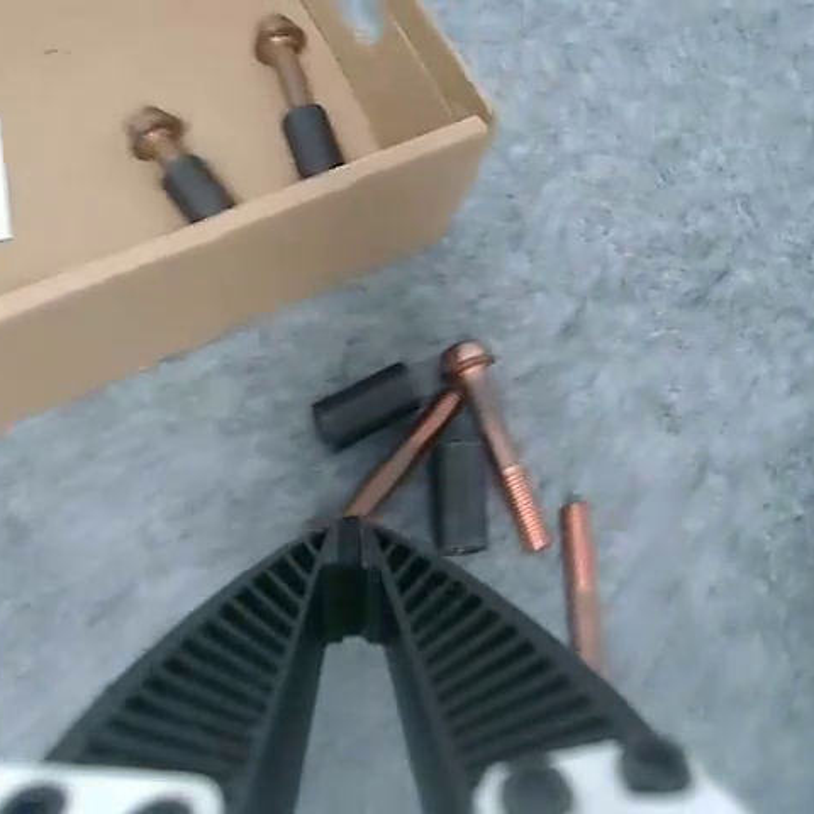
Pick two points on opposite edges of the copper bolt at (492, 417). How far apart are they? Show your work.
Actual size ≈ 7.3 cm
Endpoints: (459, 344), (549, 542)
Size in pixels = √((549 − 459)² + (542 − 344)²) = 217 px
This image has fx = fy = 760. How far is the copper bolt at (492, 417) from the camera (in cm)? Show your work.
Distance from the camera = focal length × actual size / size in pixels = 760 × 7.3 / 217 = 25.6 cm
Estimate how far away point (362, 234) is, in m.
0.249
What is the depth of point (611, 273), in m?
0.301
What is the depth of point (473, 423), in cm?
26.7
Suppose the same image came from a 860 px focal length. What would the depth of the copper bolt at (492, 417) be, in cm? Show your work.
Distance from the camera = focal length × actual size / size in pixels = 860 × 7.3 / 217 = 28.9 cm
